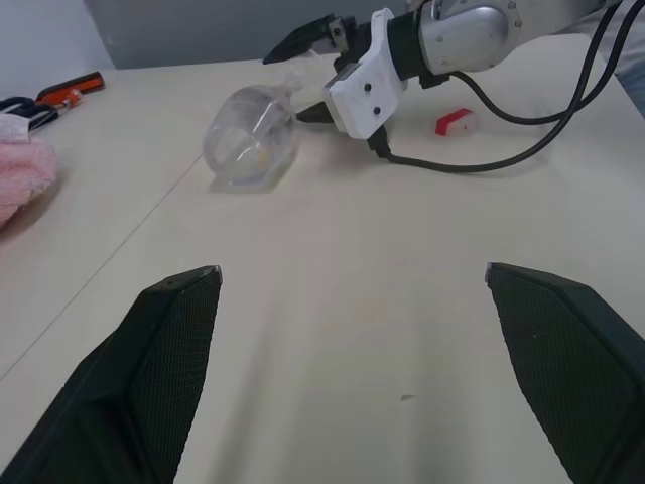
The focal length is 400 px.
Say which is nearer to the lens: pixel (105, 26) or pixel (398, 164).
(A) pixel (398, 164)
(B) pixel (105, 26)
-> (A)
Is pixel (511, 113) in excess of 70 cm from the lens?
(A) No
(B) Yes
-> (A)
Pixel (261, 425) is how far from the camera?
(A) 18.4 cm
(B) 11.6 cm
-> (A)
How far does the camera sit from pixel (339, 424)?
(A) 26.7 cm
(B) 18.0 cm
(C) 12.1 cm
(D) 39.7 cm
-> (B)
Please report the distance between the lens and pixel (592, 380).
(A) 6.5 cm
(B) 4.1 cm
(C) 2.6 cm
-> (A)
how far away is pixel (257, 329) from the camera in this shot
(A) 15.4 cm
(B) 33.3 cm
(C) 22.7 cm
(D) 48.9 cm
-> (C)
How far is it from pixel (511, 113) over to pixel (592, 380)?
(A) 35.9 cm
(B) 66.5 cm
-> (A)
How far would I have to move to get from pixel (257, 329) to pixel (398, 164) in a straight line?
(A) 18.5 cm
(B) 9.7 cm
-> (A)
